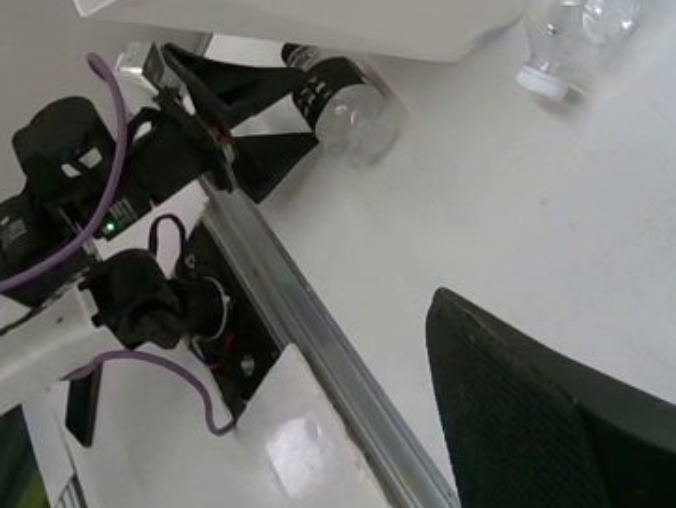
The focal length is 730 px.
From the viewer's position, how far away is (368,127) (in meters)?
0.628

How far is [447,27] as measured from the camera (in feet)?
1.658

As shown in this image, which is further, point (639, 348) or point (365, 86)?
point (365, 86)

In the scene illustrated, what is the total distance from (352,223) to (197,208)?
9.48 inches

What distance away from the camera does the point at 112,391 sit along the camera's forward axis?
959 millimetres

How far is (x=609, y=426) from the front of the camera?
0.085m

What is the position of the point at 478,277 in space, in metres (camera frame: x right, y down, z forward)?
(0.101, 0.016, 0.554)

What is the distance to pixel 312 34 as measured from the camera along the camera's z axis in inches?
17.94

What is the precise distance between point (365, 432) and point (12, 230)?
1.095 feet

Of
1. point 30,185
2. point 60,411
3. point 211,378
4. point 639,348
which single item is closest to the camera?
point 639,348

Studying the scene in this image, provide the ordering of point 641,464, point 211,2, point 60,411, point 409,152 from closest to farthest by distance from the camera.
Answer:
point 641,464
point 211,2
point 409,152
point 60,411

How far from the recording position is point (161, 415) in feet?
2.840

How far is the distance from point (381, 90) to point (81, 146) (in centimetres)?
26.0

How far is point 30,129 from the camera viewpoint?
522mm

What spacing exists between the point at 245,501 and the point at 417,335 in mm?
280

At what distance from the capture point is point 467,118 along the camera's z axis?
0.565 metres

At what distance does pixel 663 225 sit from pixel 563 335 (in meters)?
0.095

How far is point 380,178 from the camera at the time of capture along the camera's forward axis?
2.059ft

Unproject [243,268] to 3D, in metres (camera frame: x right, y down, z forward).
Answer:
(-0.100, 0.014, 0.764)

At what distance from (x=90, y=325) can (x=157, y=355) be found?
0.202 meters

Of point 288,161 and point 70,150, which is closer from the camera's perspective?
point 70,150

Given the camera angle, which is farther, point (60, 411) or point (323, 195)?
point (60, 411)

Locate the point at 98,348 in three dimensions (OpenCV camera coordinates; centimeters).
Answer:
(-22.6, 8.9, 67.2)
